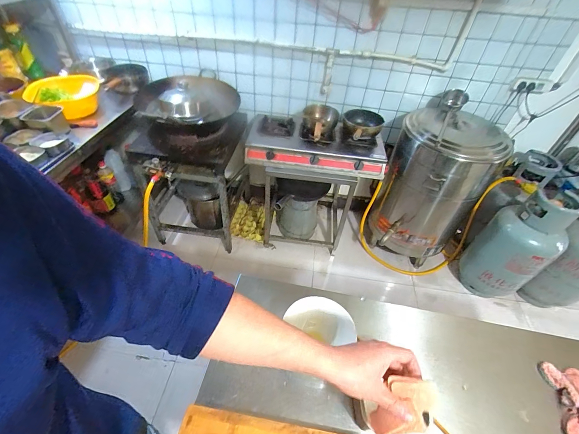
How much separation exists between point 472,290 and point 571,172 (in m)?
0.84

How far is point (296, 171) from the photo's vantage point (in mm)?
1464

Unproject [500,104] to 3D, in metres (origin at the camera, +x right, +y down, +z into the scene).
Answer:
(1.115, -0.594, 1.511)

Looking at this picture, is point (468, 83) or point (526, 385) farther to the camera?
point (468, 83)

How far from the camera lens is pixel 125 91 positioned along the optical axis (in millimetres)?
1333

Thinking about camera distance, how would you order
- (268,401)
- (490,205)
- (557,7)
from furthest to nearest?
(490,205), (557,7), (268,401)

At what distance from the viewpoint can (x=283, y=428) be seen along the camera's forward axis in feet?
1.68

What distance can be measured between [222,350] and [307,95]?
161.8 centimetres

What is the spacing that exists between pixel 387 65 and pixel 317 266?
1209 mm

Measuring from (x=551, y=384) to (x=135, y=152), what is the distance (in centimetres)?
165.8

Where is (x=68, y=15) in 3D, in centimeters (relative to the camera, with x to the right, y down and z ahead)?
(-107.1, -97.6, 138.6)

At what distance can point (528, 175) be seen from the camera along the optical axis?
1.49m

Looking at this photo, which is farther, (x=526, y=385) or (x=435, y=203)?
(x=435, y=203)

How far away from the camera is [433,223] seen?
1.52 meters

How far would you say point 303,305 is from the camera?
0.62 meters

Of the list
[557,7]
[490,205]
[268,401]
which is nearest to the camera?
[268,401]

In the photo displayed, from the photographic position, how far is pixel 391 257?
1.89 meters

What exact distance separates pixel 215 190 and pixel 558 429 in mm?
1570

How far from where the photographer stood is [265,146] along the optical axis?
4.731ft

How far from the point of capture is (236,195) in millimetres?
2351

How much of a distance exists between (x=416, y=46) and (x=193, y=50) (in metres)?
1.11

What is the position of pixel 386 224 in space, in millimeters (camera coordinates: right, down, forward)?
(580, 46, 1703)

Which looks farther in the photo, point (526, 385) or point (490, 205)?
point (490, 205)
